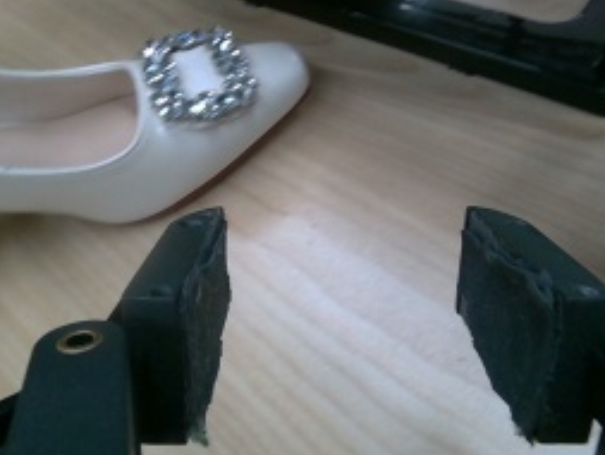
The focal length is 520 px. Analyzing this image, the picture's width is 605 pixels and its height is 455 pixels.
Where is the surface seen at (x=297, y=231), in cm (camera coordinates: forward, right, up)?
(20.8, -0.2, -0.1)

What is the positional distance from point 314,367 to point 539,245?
11.0cm

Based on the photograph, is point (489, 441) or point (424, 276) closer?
point (489, 441)

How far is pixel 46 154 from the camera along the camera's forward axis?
8.99 inches

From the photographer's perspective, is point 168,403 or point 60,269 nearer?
point 168,403

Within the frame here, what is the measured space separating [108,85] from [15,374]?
125 mm

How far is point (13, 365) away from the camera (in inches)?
8.14

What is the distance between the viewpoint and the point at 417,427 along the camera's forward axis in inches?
6.37

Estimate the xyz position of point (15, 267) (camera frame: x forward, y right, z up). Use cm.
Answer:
(23.2, -12.9, -1.8)

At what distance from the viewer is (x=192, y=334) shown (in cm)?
7.4

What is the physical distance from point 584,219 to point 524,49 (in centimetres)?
7.8

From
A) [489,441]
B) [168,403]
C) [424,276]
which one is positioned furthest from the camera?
[424,276]

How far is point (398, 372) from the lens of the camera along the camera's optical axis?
0.172 m

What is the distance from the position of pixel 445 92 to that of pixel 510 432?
14.1cm

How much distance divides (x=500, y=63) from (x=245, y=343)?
0.506ft

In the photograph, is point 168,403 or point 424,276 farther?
point 424,276

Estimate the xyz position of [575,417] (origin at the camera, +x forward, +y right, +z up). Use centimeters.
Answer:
(7.4, 3.9, -2.7)

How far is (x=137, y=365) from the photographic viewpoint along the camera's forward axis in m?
0.072

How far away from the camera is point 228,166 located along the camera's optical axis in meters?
0.234

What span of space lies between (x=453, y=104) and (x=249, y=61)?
9.0cm

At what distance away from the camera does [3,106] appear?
224 mm

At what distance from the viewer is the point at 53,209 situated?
0.661 ft

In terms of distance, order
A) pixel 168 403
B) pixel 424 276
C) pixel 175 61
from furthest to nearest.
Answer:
pixel 175 61 > pixel 424 276 > pixel 168 403
